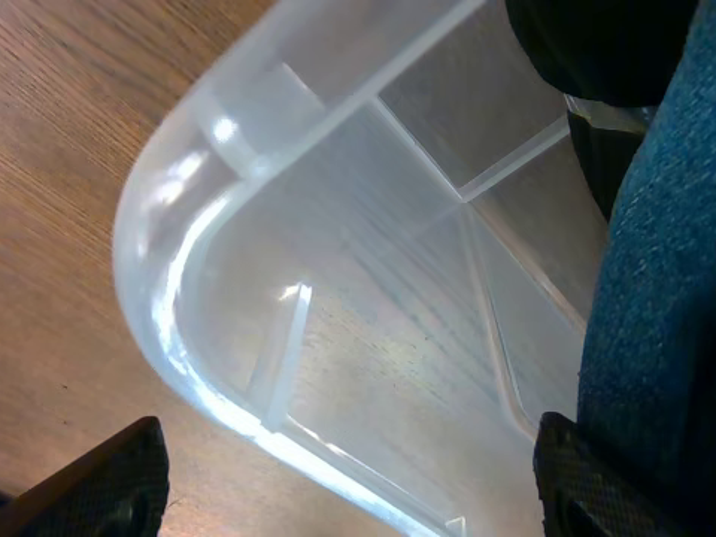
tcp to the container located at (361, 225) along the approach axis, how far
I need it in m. Roughly 0.121 metres.
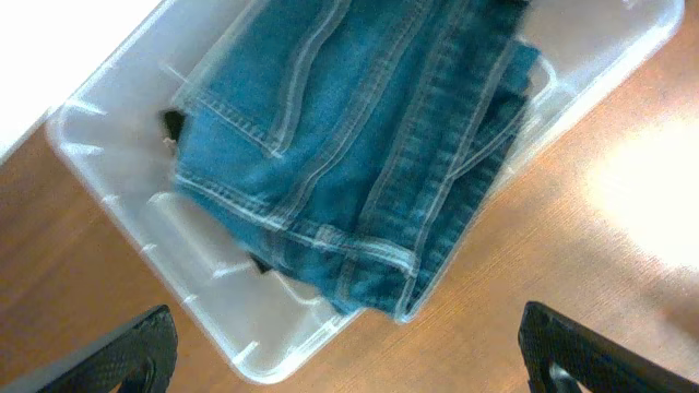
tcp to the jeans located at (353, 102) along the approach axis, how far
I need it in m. Roughly 0.168 metres.
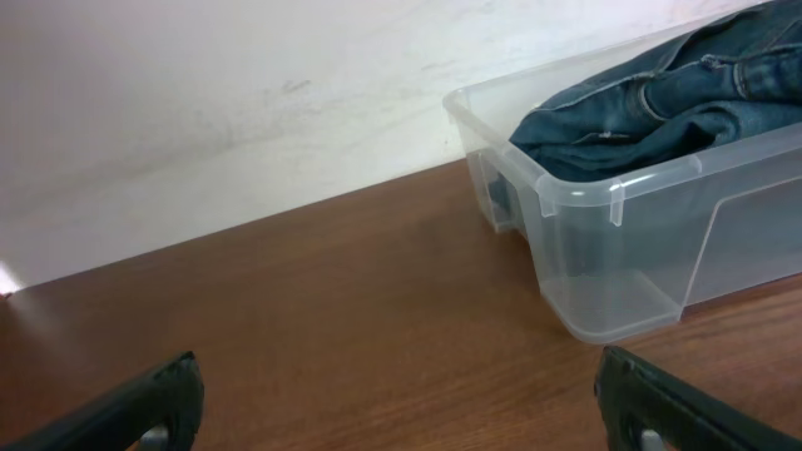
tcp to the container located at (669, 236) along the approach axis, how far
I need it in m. Roughly 0.141 metres.
